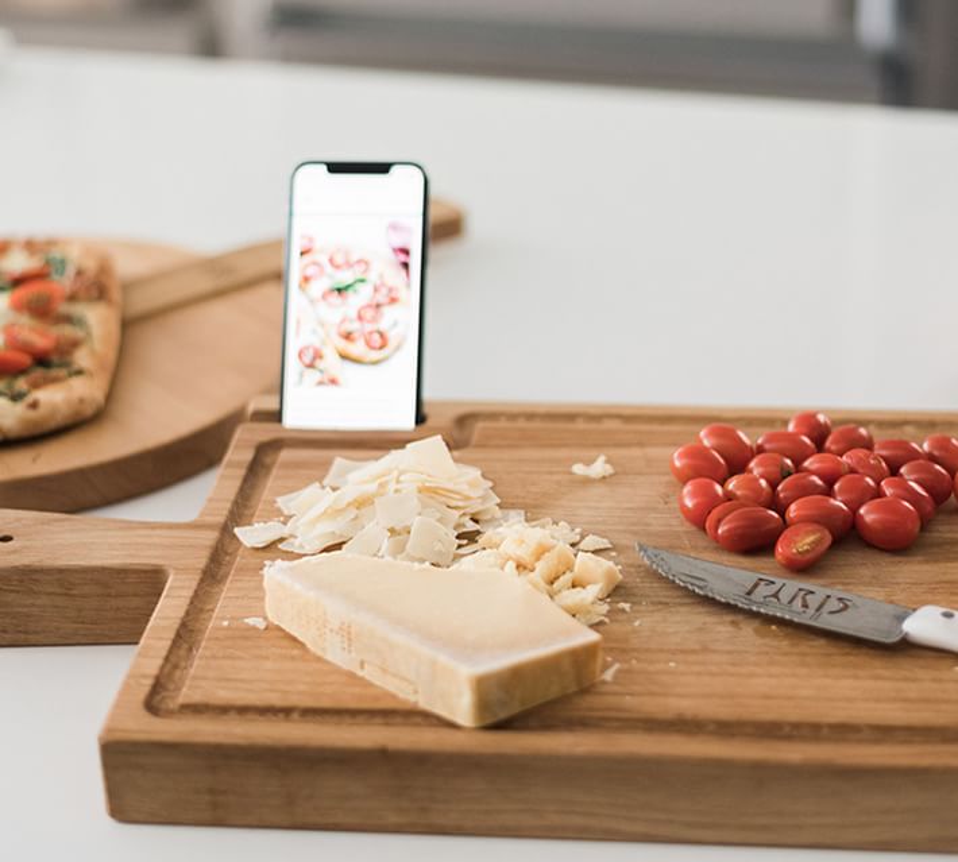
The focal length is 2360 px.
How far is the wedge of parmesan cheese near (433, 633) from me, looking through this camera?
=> 3.1 ft
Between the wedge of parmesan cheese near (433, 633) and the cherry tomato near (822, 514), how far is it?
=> 0.7 ft
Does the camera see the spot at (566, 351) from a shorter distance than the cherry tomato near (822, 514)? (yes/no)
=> No
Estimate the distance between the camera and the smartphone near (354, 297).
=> 3.9 ft
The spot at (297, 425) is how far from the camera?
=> 4.0 ft
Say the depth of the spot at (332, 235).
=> 4.0 ft
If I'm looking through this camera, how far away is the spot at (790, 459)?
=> 3.8 ft
